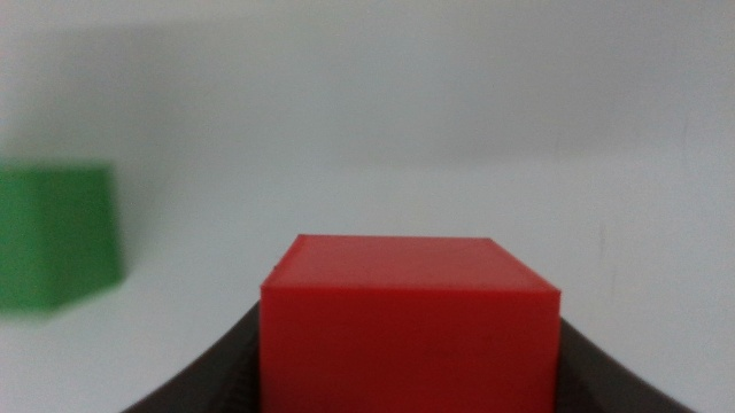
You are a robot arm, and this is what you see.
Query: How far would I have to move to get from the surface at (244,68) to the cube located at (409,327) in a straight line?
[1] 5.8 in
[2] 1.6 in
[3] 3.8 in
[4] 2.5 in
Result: [1] 5.8 in
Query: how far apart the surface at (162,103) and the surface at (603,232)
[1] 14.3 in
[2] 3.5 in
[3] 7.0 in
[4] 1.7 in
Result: [3] 7.0 in
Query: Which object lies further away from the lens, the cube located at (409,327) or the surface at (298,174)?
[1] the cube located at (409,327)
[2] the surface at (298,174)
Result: [2] the surface at (298,174)
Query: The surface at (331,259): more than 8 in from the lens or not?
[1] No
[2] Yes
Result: [1] No
